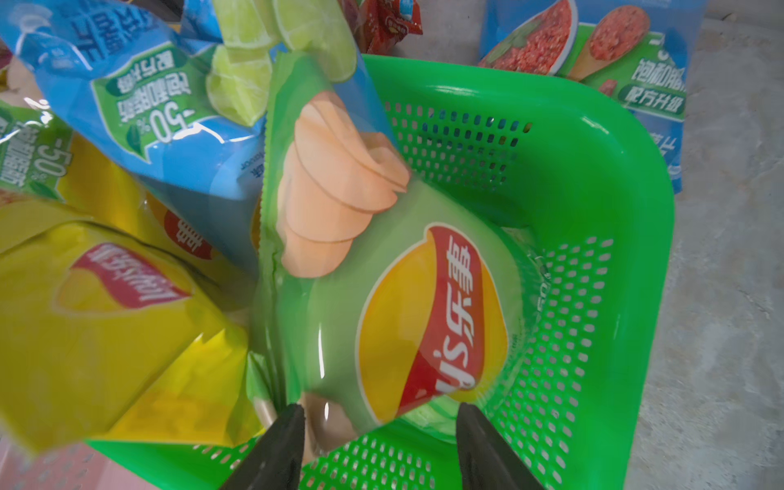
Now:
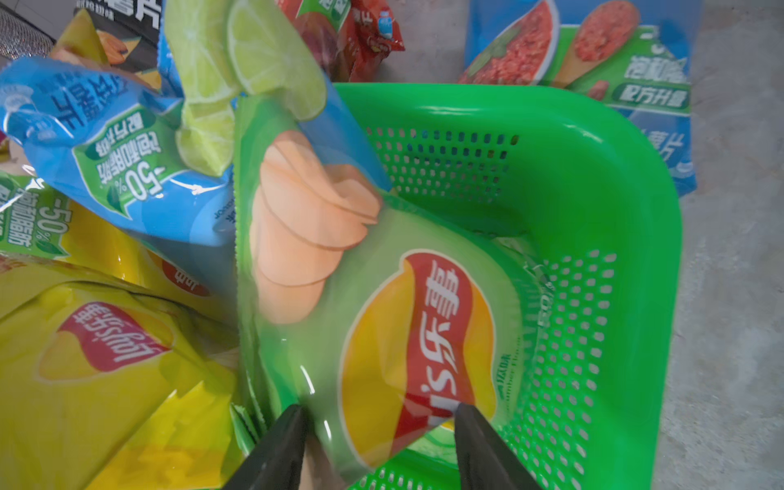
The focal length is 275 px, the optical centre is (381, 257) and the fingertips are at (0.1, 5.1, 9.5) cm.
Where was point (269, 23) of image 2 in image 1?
out of view
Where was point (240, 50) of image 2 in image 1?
[283, 0]
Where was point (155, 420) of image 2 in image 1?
[177, 364]
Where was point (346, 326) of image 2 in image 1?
[369, 286]
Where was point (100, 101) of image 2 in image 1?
[124, 35]
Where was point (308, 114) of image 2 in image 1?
[339, 77]
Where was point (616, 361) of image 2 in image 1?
[606, 344]
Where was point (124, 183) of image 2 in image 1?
[147, 123]
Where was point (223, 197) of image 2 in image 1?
[253, 148]
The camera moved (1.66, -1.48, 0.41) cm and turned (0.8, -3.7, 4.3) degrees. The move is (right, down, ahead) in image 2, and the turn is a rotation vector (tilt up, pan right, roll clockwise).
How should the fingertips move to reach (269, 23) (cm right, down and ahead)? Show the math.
Match in image 1: out of view, so can't triangulate
Depth by eye: about 11.1 cm
Right of the camera: about -4.5 cm
Down from the camera: about -8.8 cm
Offset = (right, down, depth) - fingertips = (-4.5, -8.8, 11.1) - (0.1, 5.1, 9.5) = (-4.6, -13.9, 1.6) cm
If I closed now, would that point be between the fingertips? no
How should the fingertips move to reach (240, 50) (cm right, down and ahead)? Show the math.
Match in image 1: (283, 0)
Lens distortion: small
Without the rotation = (283, 0) rotated by (-0.8, 3.7, -4.3) degrees = (286, 20)
Disparity in x = 286 - 240 = 46 px
Pixels from centre = 286 - 381 = -95 px
Depth = (focal length * move right - pixels from centre * move ahead) / disparity = (275 * 1.66 - (-95) * 0.41) / 46 = (456.5 - (-38.95)) / 46 = 495.45 / 46 = 10.8 cm
Right of the camera: about -5.5 cm
Down from the camera: about -7.6 cm
Offset = (right, down, depth) - fingertips = (-5.5, -7.6, 10.8) - (0.1, 5.1, 9.5) = (-5.6, -12.7, 1.3) cm
If I closed now, would that point be between the fingertips? no
